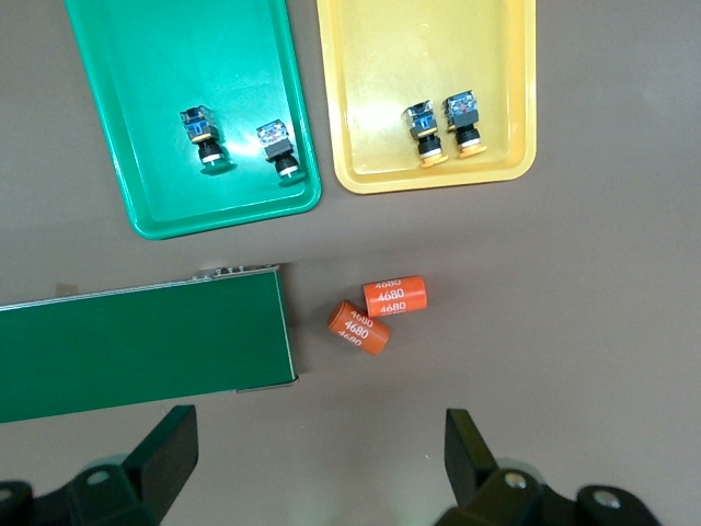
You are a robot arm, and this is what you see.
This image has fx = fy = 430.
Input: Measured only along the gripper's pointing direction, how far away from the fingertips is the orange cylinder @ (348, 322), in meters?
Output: 0.409 m
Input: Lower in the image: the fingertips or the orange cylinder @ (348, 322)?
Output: the fingertips
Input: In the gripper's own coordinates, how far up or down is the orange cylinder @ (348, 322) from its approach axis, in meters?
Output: down by 0.067 m
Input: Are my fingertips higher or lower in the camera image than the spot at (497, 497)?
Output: higher
